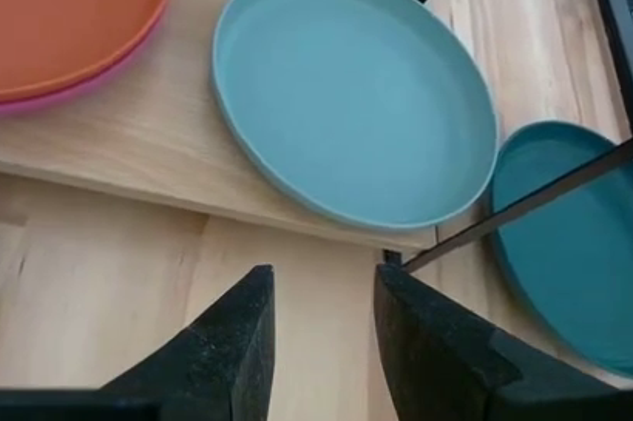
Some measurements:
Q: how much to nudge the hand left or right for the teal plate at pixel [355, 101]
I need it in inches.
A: 1.4 inches to the right
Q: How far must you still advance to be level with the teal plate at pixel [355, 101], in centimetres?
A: 22.3 centimetres
